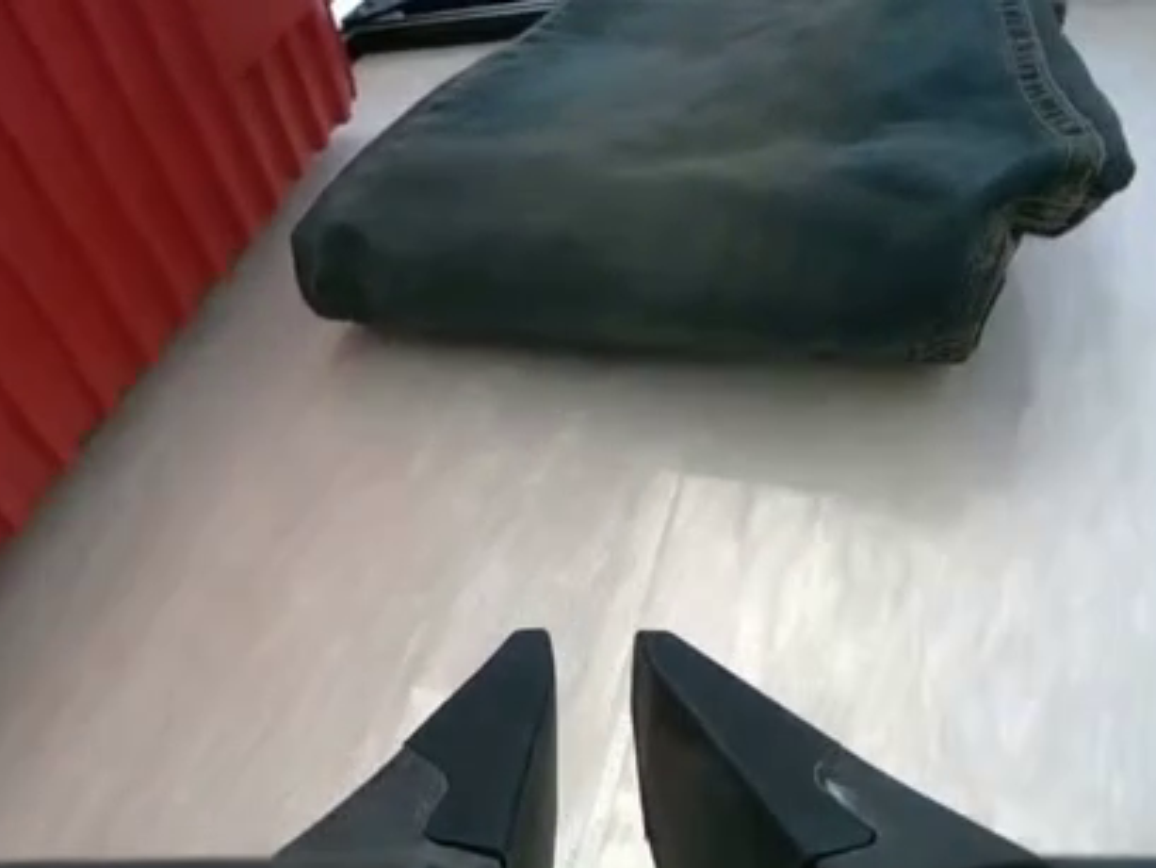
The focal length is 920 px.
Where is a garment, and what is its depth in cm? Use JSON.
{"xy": [713, 173], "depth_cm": 31.7}
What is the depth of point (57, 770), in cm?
28.6
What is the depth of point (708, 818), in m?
0.077
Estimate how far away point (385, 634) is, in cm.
29.1
